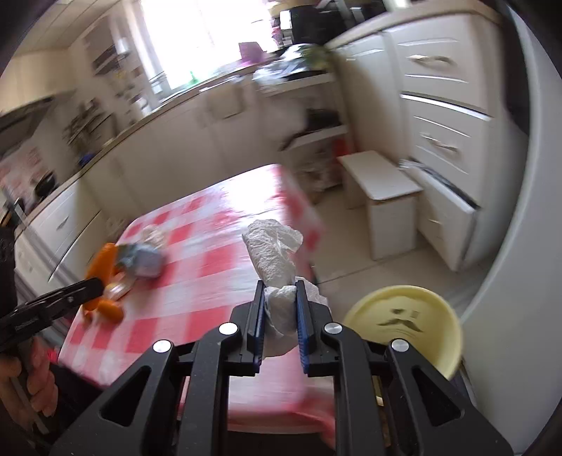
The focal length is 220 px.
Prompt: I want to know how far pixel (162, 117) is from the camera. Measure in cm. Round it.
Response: 100cm

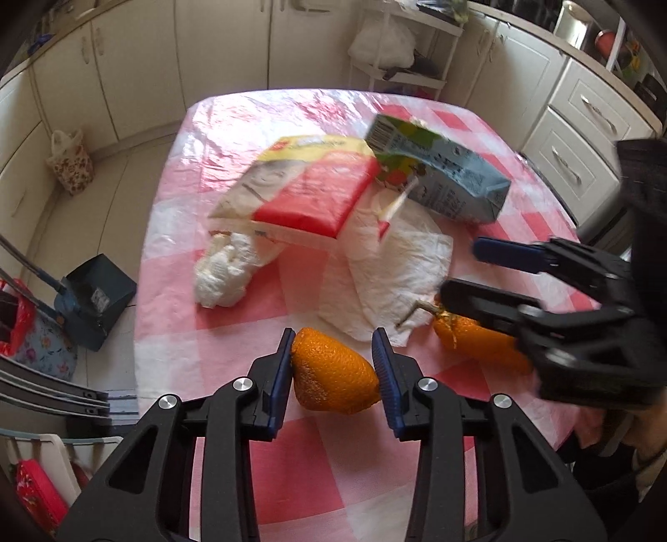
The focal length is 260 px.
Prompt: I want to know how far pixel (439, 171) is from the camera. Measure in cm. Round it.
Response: 17cm

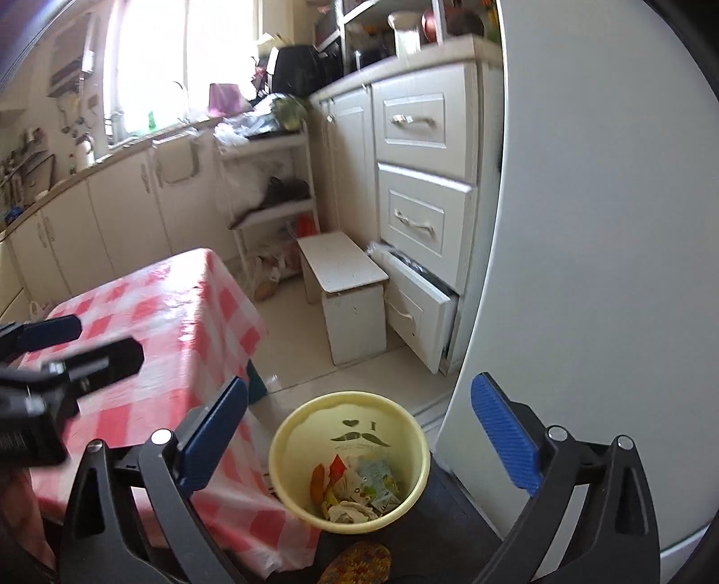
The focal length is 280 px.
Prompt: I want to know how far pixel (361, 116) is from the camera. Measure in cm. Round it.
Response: 63cm

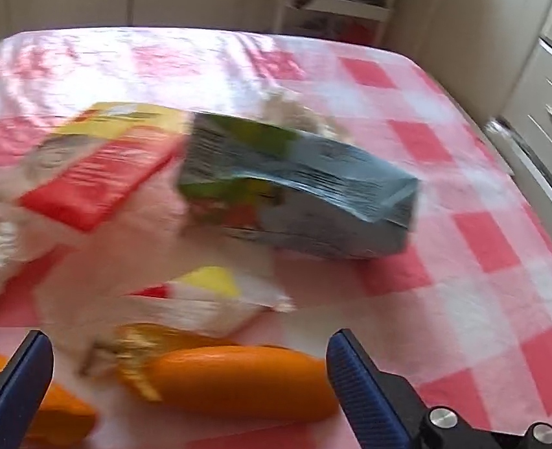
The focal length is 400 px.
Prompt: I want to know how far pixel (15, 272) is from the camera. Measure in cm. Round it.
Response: 16cm

